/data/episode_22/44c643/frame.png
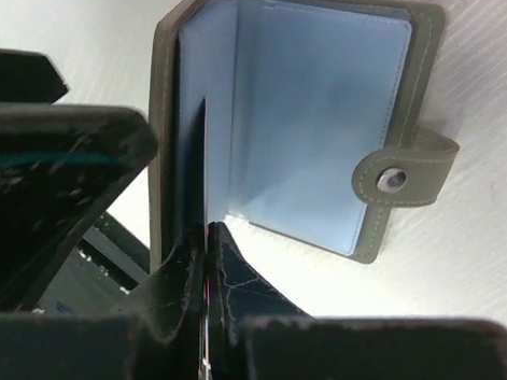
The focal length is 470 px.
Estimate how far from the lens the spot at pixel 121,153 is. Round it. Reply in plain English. Maybe 0.10 m.
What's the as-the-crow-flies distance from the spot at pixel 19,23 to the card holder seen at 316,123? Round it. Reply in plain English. roughly 0.15 m
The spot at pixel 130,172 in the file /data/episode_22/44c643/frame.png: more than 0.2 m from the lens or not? No.
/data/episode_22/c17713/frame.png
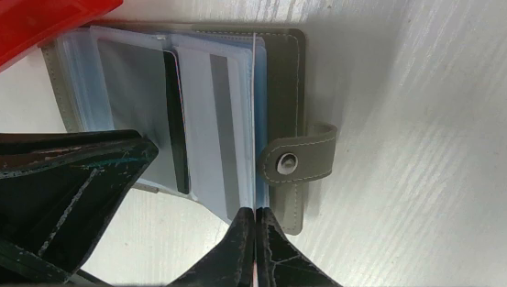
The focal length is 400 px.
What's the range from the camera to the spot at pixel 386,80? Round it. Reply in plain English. 0.17 m.
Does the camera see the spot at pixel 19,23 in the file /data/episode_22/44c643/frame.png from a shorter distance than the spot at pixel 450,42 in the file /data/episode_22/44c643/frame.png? No.
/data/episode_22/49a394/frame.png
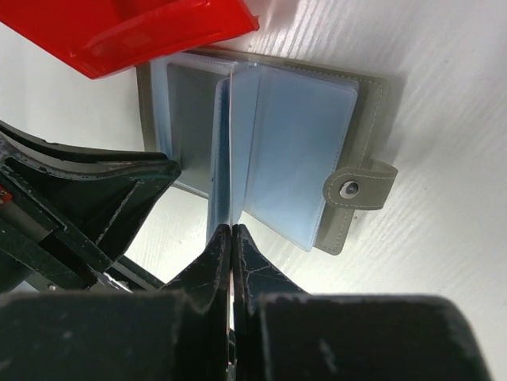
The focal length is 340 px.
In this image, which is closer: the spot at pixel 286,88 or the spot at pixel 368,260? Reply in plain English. The spot at pixel 286,88 is the nearer one.
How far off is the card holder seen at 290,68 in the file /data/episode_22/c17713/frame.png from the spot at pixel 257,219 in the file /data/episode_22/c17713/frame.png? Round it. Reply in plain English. approx 0.08 m
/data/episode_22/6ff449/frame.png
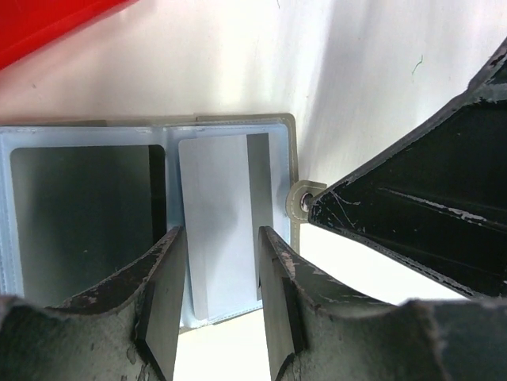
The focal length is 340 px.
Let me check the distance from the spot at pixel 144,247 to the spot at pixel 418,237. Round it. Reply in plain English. Roughly 0.11 m.
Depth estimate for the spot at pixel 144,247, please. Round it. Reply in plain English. 0.14 m, roughly.
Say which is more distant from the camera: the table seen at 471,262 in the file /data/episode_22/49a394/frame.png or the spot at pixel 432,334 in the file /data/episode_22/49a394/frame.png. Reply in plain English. I'd go with the table seen at 471,262 in the file /data/episode_22/49a394/frame.png.
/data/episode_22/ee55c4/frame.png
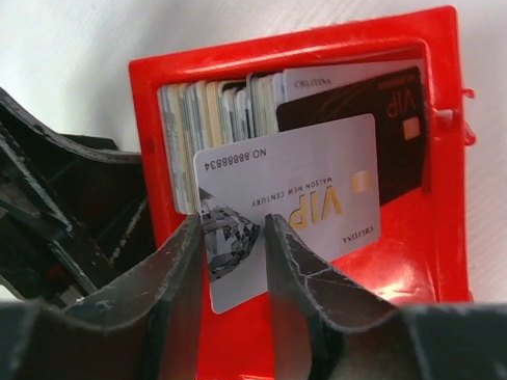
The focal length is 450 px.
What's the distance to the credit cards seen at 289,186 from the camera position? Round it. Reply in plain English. 0.16 m from the camera.
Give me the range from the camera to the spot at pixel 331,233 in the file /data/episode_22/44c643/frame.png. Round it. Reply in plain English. Maybe 0.21 m.
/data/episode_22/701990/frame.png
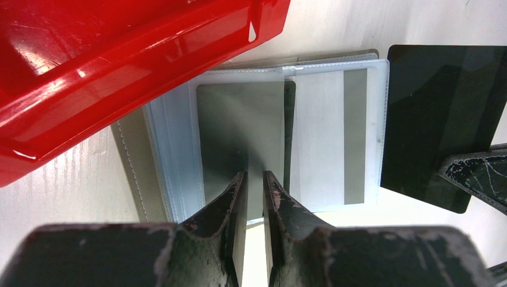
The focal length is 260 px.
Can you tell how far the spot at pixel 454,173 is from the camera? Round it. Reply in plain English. Approximately 0.13 m.
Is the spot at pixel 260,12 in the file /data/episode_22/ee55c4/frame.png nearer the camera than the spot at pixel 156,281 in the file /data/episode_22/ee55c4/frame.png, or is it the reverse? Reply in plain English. I'd say the spot at pixel 156,281 in the file /data/episode_22/ee55c4/frame.png.
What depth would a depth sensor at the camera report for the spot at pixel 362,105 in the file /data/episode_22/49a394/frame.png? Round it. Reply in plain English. It's about 0.18 m away.
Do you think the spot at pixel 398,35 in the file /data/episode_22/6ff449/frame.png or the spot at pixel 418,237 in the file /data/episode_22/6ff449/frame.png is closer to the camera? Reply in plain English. That would be the spot at pixel 418,237 in the file /data/episode_22/6ff449/frame.png.
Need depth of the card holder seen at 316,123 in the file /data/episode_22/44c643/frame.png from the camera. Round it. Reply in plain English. Roughly 0.18 m from the viewpoint.
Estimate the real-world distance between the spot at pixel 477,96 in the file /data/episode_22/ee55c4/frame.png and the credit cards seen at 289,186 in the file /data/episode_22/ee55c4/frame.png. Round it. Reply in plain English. approx 0.11 m
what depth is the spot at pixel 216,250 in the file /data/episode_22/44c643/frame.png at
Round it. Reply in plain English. Depth: 0.11 m.
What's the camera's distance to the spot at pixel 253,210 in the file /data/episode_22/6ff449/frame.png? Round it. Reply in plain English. 0.17 m from the camera.
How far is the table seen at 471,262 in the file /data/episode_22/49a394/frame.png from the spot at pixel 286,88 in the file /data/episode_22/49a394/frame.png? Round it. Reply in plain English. About 0.14 m, straight-line.
